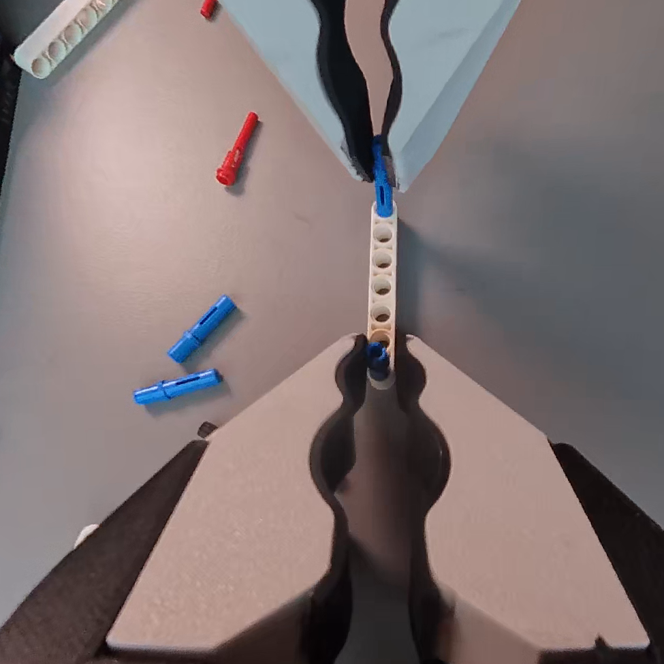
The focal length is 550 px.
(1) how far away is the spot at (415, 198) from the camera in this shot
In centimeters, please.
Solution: Depth: 17.2 centimeters.
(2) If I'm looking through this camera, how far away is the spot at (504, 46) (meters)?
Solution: Around 0.185 meters.
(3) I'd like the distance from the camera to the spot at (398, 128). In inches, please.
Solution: Roughly 4.9 inches from the viewpoint.
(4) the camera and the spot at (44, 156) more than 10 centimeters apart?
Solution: yes
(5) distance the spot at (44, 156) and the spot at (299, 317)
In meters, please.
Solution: About 0.106 meters, straight-line.
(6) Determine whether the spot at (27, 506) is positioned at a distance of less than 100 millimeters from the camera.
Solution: no
